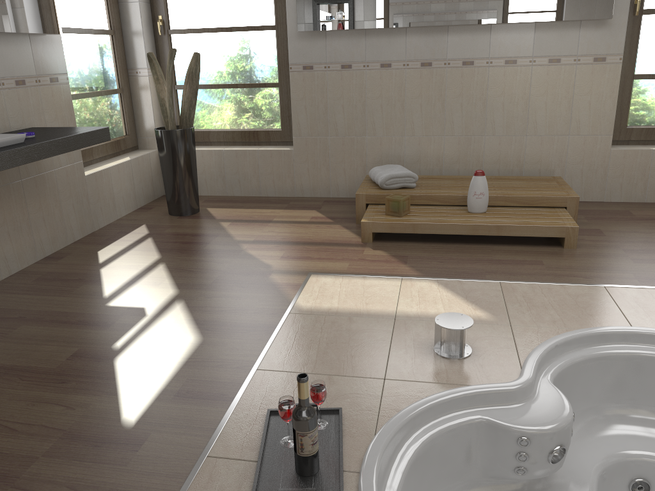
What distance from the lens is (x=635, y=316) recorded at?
250 cm

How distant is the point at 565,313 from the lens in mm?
2550

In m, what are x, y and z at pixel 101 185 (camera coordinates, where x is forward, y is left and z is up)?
(4.07, 1.62, 0.43)

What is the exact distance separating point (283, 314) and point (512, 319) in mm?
1030

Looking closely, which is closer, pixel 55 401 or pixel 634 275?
pixel 55 401

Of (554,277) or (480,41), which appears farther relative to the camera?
(480,41)

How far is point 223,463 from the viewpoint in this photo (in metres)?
1.68

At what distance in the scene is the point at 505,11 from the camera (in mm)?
3960

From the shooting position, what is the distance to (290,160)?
4684 mm

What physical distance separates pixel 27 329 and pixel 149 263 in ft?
2.90

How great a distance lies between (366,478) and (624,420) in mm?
1392

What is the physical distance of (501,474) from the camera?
196 centimetres

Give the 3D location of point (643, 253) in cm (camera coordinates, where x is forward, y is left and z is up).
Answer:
(324, -181, -5)

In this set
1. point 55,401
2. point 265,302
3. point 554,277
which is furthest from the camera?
point 554,277

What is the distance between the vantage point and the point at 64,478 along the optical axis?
164cm

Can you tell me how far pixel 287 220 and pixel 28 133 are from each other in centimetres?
178

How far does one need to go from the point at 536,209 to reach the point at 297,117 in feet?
6.53

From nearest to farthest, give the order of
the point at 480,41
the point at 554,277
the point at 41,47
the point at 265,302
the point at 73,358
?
the point at 73,358 → the point at 265,302 → the point at 554,277 → the point at 41,47 → the point at 480,41

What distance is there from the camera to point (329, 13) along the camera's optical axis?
4.18 m

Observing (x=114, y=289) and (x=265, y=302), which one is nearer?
(x=265, y=302)

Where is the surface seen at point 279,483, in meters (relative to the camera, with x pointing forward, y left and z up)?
(1.59, 0.13, -0.66)

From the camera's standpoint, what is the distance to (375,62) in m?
4.31

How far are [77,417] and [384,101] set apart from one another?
10.7 ft
